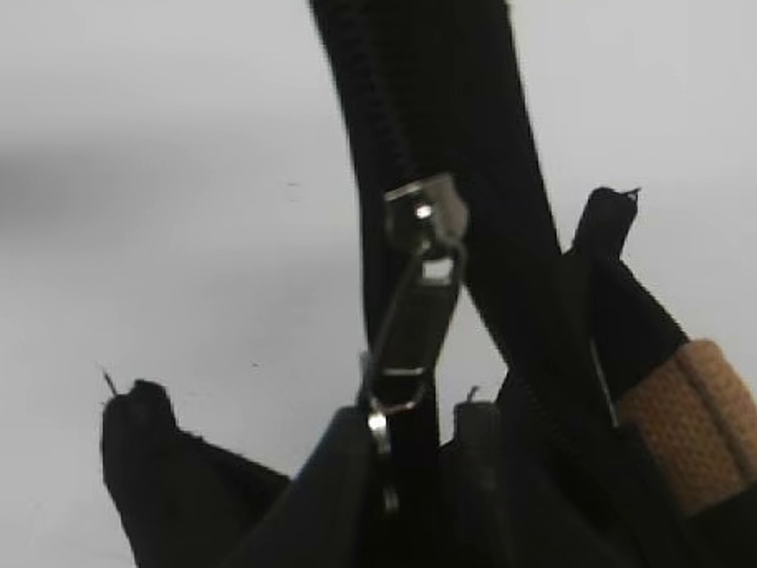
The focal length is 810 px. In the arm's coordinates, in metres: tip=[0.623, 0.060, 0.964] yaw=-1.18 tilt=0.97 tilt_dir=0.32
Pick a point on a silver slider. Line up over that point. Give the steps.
Silver slider: at (426, 209)
Spot straight below the gripper: (418, 475)
Error right in the image ≈ -0.003 m
Error up in the image ≈ 0.019 m
Image right, in the arm's axes = (cos(yaw), sin(yaw)) = (cos(-1.18), sin(-1.18)) = (0.381, -0.925)
Image up, in the arm's axes = (-sin(yaw), cos(yaw)) = (0.925, 0.381)
Move = error right · image right + error up · image up = -0.003 · (0.381, -0.925) + 0.019 · (0.925, 0.381) = (0.016, 0.010) m
Target = tip + move = (0.623, 0.060) + (0.016, 0.010) = (0.639, 0.070) m
Length of the move = √(0.016² + 0.010²) = 0.019 m
Lined up already (within 0.02 m)? 0.019 < 0.02, so yes
